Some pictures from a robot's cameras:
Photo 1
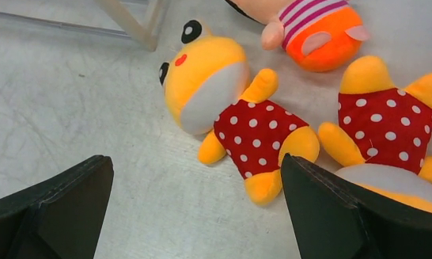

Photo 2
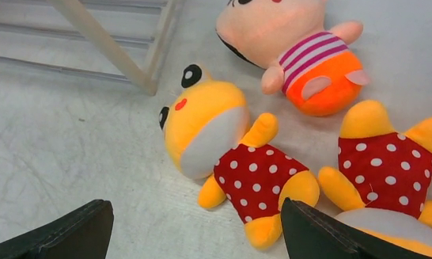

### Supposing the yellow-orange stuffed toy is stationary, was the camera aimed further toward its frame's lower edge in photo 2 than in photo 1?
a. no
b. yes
a

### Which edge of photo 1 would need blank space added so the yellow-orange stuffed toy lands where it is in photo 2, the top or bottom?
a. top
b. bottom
a

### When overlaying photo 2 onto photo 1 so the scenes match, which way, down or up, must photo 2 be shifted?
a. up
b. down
a

